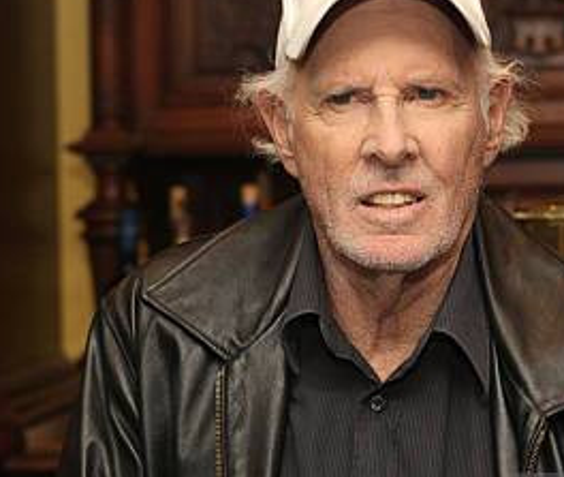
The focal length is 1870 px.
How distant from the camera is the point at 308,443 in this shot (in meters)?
1.56

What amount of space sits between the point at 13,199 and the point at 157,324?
6.23ft

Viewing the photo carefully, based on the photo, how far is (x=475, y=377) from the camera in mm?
1567

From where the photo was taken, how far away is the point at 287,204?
1.69 metres

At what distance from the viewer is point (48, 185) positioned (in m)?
3.63

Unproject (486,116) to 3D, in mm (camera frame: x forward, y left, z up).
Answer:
(1616, -176, 105)

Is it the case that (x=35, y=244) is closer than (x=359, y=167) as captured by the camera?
No

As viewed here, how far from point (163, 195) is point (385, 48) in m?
2.09

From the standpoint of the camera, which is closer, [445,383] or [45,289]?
[445,383]

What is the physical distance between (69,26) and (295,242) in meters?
2.10

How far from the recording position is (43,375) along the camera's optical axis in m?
3.50

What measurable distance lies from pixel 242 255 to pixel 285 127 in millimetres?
119

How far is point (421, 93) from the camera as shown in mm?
1547

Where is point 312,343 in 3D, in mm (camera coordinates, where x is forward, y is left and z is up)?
(1608, -26, -90)

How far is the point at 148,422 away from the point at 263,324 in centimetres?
13

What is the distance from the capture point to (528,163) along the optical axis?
337cm

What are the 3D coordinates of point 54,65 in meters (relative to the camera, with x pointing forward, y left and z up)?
(3.65, 0.43, 0.33)

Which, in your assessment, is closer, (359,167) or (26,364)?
(359,167)

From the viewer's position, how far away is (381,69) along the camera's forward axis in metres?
1.54

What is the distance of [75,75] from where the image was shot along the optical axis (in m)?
3.66

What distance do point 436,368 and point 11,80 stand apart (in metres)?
1.98
